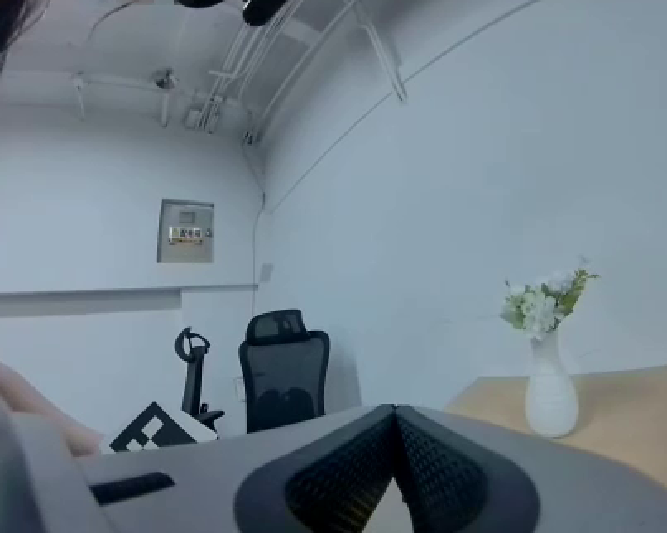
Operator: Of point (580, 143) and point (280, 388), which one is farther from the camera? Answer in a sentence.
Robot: Point (280, 388) is further away.
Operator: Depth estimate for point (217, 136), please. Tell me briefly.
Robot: Estimated at 2.48 metres.
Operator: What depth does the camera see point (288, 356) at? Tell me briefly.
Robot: Close to 1.29 metres.
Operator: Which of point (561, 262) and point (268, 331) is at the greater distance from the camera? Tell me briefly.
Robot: Farther: point (268, 331)
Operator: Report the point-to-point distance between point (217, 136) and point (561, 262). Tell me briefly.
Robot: Straight line: 3.02 metres.
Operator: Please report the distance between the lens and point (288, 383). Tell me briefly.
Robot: Looks like 1.24 metres.
